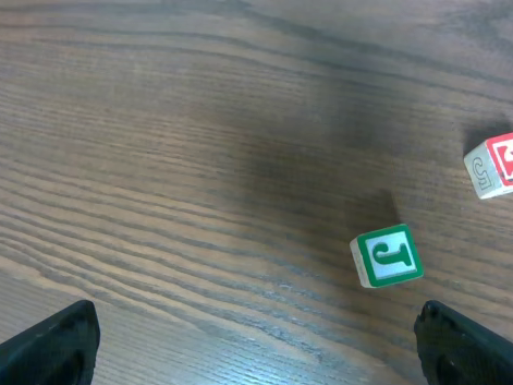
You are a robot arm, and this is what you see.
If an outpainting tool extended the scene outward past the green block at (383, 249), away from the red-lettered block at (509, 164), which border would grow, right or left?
Left
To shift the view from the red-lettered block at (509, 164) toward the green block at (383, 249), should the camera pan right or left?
Left
